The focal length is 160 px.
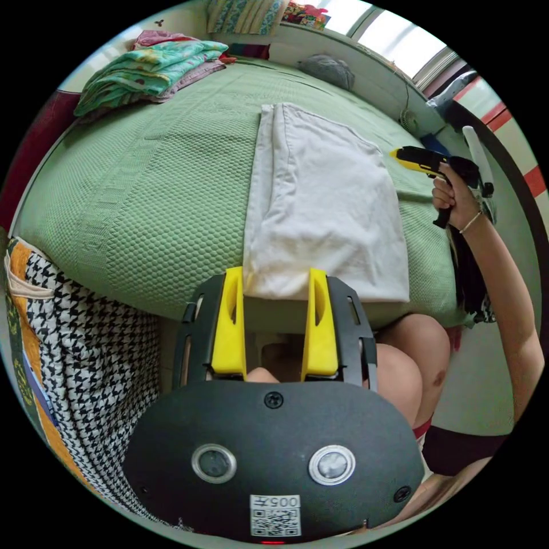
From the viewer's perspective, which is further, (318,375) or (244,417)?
(318,375)

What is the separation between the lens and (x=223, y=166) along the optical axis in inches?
7.18

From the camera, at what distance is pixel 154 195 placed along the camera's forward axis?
15.1 centimetres

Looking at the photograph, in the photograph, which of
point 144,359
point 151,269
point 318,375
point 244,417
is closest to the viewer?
point 244,417

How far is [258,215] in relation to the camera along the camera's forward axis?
0.17 meters

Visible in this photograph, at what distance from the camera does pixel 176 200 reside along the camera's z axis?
0.525 ft

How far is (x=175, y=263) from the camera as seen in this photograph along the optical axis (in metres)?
0.15

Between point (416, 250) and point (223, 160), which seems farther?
point (416, 250)

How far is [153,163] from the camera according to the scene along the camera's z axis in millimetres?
155

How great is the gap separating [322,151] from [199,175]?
196mm

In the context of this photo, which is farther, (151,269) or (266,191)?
(266,191)

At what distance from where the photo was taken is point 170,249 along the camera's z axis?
0.15 metres

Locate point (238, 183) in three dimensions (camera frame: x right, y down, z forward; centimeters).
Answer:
(-5.1, -12.3, 18.4)

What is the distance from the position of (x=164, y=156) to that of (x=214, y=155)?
0.262 feet

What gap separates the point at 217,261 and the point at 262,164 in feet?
0.46

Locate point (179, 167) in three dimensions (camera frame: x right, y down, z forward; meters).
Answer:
(-0.137, -0.156, 0.167)

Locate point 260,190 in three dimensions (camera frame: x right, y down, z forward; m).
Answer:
(-0.021, -0.108, 0.179)

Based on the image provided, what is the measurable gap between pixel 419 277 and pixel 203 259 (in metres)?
0.38

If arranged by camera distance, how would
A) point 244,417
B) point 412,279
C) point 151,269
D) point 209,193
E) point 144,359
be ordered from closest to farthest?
point 244,417, point 151,269, point 209,193, point 412,279, point 144,359

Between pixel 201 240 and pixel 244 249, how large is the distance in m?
0.05

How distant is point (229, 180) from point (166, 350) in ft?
2.02

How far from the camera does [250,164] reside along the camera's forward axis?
0.621 ft

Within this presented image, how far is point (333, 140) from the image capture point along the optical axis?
8.80 inches
